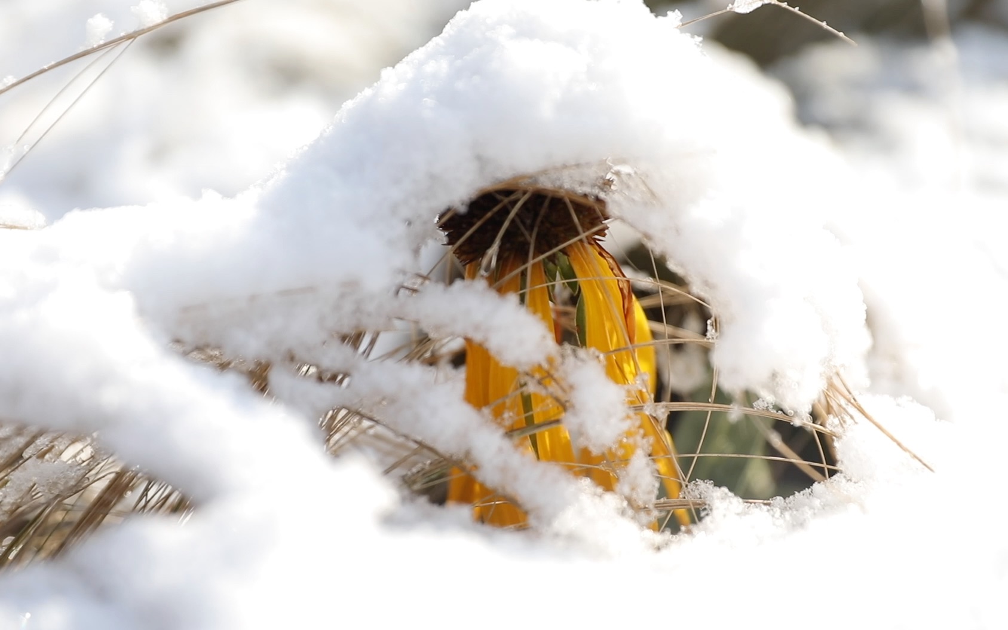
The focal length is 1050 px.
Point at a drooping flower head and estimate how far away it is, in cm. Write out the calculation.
Position in the image: (576, 314)
Endpoints: (524, 179), (597, 484)
Size in pixels = sqrt((597 - 524)^2 + (484 - 179)^2) = 314 px
True size ≈ 3.8 cm
Depth = focal length * true size / size in pixels = 1050 * 3.8 / 314 = 12.7 cm
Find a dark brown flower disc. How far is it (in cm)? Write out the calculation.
Position in the image: (521, 223)
Endpoints: (443, 231), (606, 215)
Size in pixels = sqrt((606 - 443)^2 + (231 - 215)^2) = 164 px
True size ≈ 2.0 cm
Depth = focal length * true size / size in pixels = 1050 * 2.0 / 164 = 12.8 cm
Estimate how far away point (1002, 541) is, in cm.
10.3
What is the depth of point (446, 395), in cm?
10.2
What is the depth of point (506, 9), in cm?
10.7
